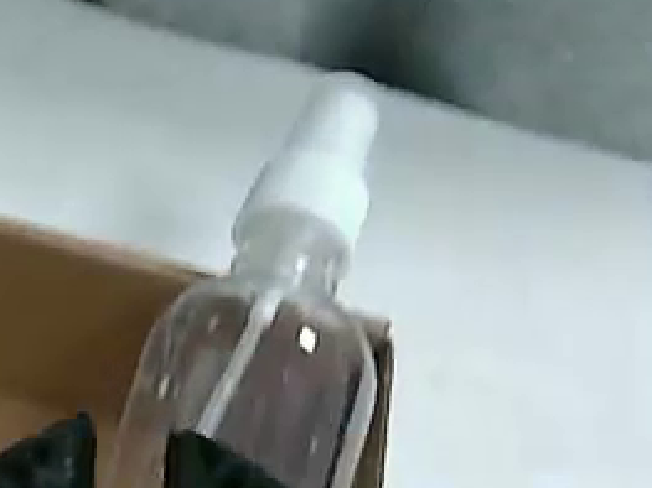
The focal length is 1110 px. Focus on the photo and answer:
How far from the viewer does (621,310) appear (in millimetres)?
345

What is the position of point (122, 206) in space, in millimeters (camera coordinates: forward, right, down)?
(331, -61, -11)

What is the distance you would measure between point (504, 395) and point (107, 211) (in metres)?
0.125

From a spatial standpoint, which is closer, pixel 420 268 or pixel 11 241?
pixel 11 241

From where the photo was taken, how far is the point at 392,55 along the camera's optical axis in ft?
1.288

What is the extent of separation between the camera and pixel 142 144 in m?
0.355

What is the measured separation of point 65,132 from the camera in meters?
0.352

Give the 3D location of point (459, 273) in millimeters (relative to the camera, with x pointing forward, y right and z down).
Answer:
(340, 39, 9)

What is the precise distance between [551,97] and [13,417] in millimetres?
214

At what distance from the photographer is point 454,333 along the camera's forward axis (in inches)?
12.59

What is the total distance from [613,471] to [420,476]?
5.3cm

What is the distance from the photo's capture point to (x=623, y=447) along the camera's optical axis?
30.2 centimetres

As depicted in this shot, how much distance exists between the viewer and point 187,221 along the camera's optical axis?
0.331 m

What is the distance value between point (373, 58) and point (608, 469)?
0.168 metres

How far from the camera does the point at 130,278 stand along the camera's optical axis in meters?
0.235

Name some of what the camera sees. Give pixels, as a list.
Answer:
- clear bottle (236,419)
